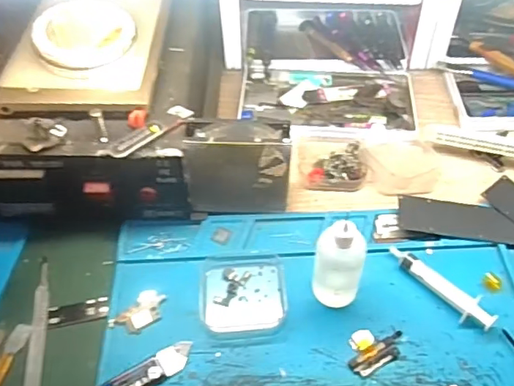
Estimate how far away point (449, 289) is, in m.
0.402
